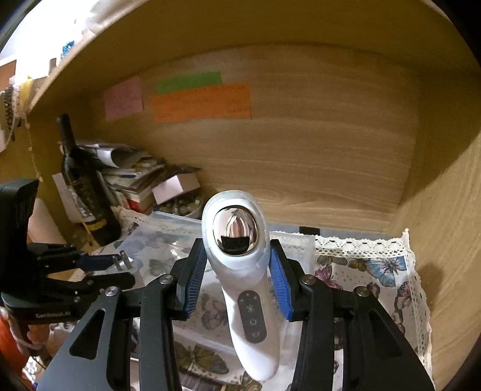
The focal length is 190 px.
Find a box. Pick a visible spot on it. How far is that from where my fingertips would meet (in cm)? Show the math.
Where the fingertips would meet: at (237, 250), depth ≈ 12.9 cm
Box: at (181, 183), depth ≈ 32.7 cm
Forward = object depth - fingertip depth = 32.7 - 12.9 = 19.8 cm
Right of the fingertips ≈ -10.0 cm
Down from the fingertips ≈ -6.5 cm
Distance = √(forward² + right² + down²) = √(19.8² + (-10.0)² + (-6.5)²) = 23.1 cm
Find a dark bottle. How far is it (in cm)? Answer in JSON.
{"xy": [79, 173], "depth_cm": 25.1}
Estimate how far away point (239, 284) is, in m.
0.105
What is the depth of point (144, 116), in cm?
34.8
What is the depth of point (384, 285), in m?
0.200
